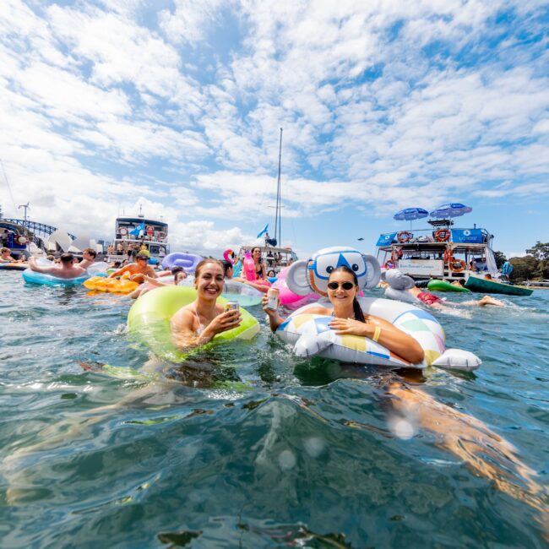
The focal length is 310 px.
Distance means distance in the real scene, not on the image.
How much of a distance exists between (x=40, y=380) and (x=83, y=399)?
0.61m

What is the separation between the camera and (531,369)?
137 inches

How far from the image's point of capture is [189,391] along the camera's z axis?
2.36 meters

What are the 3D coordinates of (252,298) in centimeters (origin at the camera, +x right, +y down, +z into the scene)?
(-53, 57, 738)

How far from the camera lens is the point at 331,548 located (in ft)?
3.71

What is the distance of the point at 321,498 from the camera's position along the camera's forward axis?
1351 mm

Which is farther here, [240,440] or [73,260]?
[73,260]

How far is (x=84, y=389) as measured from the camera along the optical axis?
2.38 metres

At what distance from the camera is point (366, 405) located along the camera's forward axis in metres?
2.21

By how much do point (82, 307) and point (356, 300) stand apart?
5.52 m

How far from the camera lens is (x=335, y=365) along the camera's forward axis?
303 centimetres

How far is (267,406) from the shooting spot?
2025 millimetres

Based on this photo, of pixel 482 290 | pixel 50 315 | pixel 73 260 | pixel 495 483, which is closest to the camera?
pixel 495 483

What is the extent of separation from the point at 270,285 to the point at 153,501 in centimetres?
849

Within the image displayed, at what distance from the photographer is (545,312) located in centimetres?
816

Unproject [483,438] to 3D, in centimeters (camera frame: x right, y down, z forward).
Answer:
(126, 99, 188)

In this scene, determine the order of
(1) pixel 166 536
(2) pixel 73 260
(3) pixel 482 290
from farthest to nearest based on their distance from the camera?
1. (3) pixel 482 290
2. (2) pixel 73 260
3. (1) pixel 166 536

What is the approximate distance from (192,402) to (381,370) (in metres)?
1.67

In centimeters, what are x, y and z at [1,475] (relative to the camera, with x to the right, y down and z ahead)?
(-125, 92, 143)

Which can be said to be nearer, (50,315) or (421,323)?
(421,323)

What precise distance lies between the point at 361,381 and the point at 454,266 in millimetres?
23173

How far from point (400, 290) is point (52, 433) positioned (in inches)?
246

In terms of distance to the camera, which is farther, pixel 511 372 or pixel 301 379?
pixel 511 372
